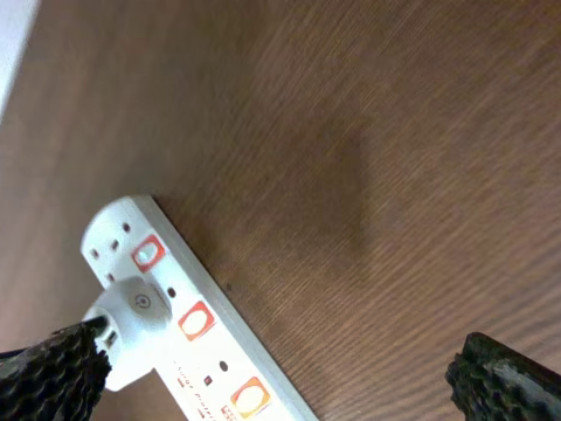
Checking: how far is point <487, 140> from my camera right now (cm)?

16.8 centimeters

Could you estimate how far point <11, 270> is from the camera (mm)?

394 millimeters

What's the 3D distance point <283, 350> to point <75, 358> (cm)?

16.3 centimeters

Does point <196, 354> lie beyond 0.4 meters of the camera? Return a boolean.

false

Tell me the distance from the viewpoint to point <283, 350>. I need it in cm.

23.0 centimeters

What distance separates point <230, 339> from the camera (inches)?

8.7 inches

